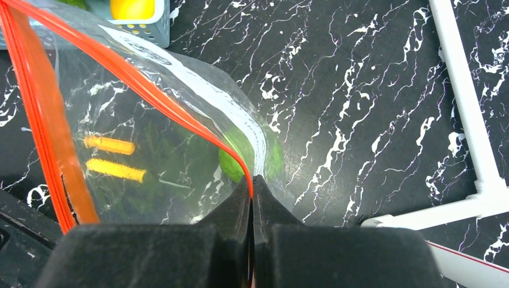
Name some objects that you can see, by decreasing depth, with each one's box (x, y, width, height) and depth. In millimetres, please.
1. white pipe frame: [361, 0, 148, 288]; 373 mm
2. yellow object: [83, 136, 53, 19]; 363 mm
3. yellow object: [86, 158, 60, 25]; 361 mm
4. light blue plastic basket: [0, 0, 170, 50]; 328 mm

